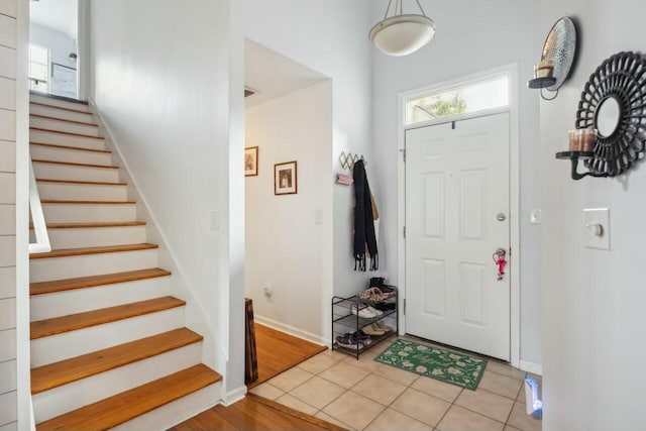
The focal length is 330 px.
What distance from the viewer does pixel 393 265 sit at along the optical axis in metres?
3.27

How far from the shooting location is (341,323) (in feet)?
9.96

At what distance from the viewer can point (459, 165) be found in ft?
9.30

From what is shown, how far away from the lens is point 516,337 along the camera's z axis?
2562 millimetres

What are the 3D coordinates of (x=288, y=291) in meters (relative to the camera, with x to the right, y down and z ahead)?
(-0.34, 0.75, 3.26)

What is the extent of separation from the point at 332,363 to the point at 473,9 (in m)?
3.14

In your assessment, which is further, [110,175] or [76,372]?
[110,175]

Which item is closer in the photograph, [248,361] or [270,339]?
[248,361]

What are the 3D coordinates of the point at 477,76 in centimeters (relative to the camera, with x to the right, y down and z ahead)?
(129, -116, 275)

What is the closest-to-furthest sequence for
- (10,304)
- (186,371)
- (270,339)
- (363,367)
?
(10,304) < (186,371) < (363,367) < (270,339)

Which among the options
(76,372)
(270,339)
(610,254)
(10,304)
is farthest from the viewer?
(270,339)

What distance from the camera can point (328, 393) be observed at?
2.20 meters

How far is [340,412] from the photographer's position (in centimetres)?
199

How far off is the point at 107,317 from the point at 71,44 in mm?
5944

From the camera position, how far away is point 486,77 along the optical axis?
271 centimetres

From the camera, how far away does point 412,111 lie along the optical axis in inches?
125

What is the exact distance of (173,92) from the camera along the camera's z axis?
2.56 m

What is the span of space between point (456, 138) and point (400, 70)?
3.00ft

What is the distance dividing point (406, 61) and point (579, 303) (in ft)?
8.90

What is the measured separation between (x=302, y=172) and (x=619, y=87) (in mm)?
2437

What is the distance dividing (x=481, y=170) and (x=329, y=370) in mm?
2010

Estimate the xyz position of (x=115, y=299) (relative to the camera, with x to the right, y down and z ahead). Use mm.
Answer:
(-1410, 569, 2248)
